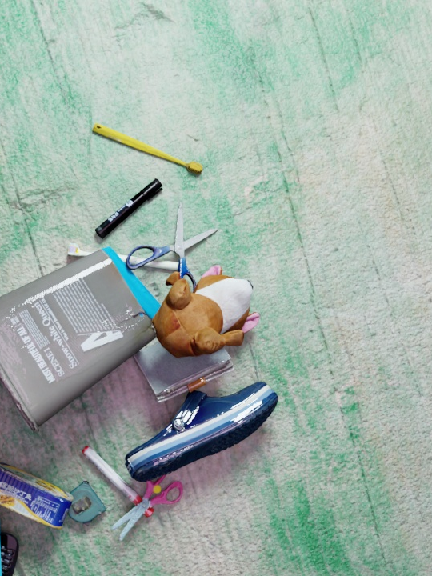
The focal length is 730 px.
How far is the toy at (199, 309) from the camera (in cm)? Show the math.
Edges: (154, 316), (259, 316)
Actual size parallel to the image plane ≈ 15.6 cm
Apparent size = 259 − 154 = 105 px
Distance = focal length × actual size / apparent size = 730 × 15.6 / 105 = 108.5 cm
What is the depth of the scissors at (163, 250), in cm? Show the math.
Edges: (126, 267), (217, 230)
Actual size parallel to the image plane ≈ 15.4 cm
Apparent size = √((217 − 126)² + (267 − 230)²) = 98 px
Distance = focal length × actual size / apparent size = 730 × 15.4 / 98 = 114.7 cm
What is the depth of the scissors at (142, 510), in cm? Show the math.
Edges: (112, 528), (180, 481)
Actual size parallel to the image plane ≈ 12.7 cm
Apparent size = √((180 − 112)² + (528 − 481)²) = 83 px
Distance = focal length × actual size / apparent size = 730 × 12.7 / 83 = 111.7 cm
